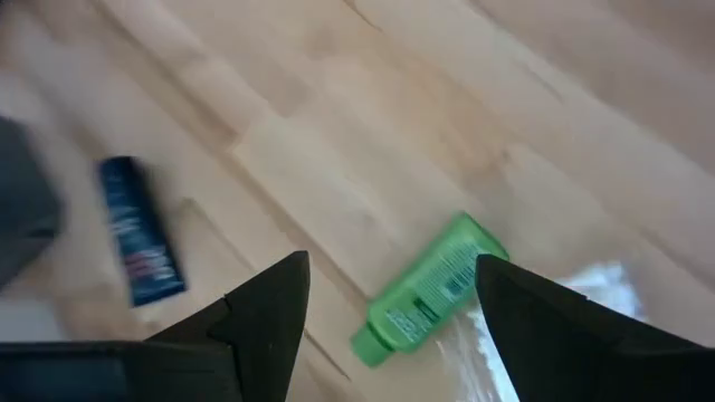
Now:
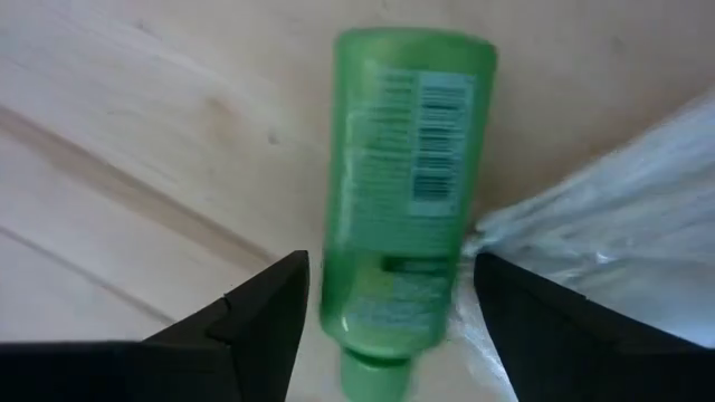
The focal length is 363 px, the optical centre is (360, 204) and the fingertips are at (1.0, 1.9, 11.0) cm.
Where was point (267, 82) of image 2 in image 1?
[397, 215]
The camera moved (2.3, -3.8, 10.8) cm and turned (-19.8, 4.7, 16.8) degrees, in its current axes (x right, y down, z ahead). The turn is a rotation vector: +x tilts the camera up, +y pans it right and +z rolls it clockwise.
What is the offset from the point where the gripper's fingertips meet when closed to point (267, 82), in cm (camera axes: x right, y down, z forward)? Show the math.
Same point in image 1: (397, 215)
Lens distortion: small
Corrected for the turn = (397, 215) rotated by (19.8, -4.7, -16.8) degrees = (351, 80)
Shift in x = 351 - 267 = 84 px
Pixels from centre = 351 - 360 = -9 px
Depth = (focal length * move right - pixels from centre * move ahead) / shift = (363 * 2.3 - (-9) * 10.8) / 84 = (834.9 - (-97.2)) / 84 = 932.1 / 84 = 11.1 cm
Right of the camera = (x - centre x) * depth / focal length = (267 - 360) * 11.1 / 363 = -2.8 cm
Down from the camera = (y - centre y) * depth / focal length = (82 - 204) * 11.1 / 363 = -3.7 cm
Offset = (right, down, depth) - fingertips = (-2.8, -3.7, 11.1) - (1.0, 1.9, 11.0) = (-3.8, -5.6, 0.1) cm
If I closed now, would that point be between the fingertips? no
